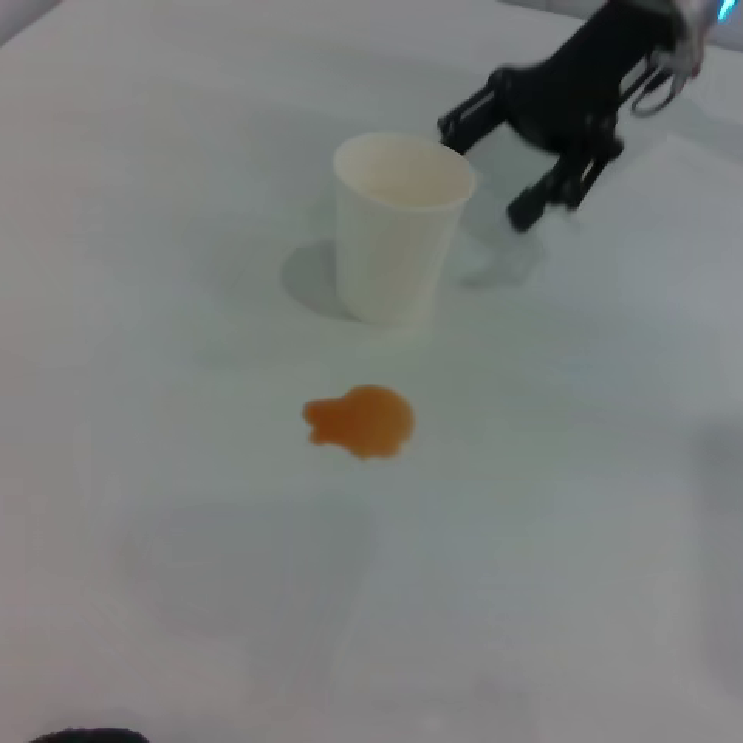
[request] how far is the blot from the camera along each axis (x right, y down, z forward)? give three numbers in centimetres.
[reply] (0.2, 2.3, 45.3)
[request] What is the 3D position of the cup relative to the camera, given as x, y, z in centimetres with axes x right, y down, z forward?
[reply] (2.0, -7.2, 45.1)
